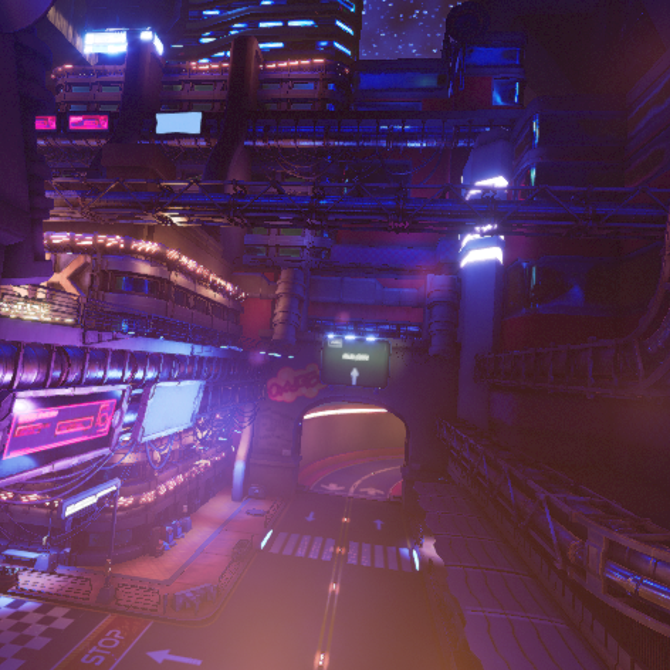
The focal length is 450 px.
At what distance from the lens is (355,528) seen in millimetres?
43579

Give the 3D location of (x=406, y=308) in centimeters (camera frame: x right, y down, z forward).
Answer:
(814, -312, 5356)

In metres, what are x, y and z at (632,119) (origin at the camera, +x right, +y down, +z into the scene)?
(25.72, -18.79, 41.36)

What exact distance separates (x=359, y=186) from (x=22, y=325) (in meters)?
18.9

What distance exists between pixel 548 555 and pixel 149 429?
20402 mm

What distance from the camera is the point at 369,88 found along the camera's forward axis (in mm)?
65162

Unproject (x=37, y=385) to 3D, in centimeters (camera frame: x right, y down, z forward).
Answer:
(-1057, 177, 1543)

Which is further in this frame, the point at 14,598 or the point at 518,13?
the point at 518,13

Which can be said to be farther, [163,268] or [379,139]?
[379,139]

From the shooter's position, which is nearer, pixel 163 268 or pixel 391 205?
pixel 391 205

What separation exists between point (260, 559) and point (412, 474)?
20.7 metres

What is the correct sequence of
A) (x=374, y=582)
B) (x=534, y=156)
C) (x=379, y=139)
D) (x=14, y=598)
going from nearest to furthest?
(x=14, y=598), (x=374, y=582), (x=534, y=156), (x=379, y=139)

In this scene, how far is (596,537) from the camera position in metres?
15.1

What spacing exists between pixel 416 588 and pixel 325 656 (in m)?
10.8

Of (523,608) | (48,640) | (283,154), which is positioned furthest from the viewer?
(283,154)

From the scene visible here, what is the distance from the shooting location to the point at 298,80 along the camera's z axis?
64991 millimetres

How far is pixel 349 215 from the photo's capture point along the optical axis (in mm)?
27714

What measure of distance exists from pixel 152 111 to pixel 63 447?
206 feet

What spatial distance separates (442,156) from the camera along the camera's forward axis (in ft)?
195

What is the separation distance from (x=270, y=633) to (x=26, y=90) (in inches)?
1087

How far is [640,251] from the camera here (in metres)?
38.3

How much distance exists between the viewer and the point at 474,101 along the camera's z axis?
2303 inches

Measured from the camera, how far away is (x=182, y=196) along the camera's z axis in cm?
2837
